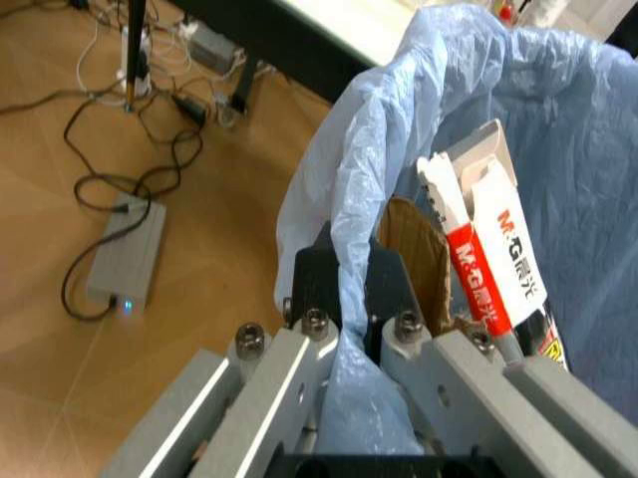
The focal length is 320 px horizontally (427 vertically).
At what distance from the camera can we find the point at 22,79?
1.026 meters

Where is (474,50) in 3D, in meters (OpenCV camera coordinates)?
(0.071, -0.064, 0.142)

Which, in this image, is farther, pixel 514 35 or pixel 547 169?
pixel 547 169

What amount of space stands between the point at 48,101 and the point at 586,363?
138.0 cm

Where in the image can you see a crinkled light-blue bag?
[400, 129]

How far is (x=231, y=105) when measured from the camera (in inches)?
50.38

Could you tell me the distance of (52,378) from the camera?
2.289ft

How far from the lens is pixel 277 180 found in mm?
1336

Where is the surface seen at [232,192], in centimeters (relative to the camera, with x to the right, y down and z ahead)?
(-30.7, -13.5, 119.2)

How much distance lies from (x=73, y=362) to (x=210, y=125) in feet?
2.699

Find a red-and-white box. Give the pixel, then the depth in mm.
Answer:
[491,270], 131 mm

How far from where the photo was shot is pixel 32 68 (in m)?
1.062

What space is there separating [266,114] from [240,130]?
19.8 centimetres

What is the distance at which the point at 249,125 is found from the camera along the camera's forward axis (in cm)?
142.9

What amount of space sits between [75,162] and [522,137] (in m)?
1.166

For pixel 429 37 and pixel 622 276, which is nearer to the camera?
pixel 429 37

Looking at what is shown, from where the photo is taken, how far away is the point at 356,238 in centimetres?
10.0

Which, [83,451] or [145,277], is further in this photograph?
[145,277]

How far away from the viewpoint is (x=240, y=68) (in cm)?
157.7
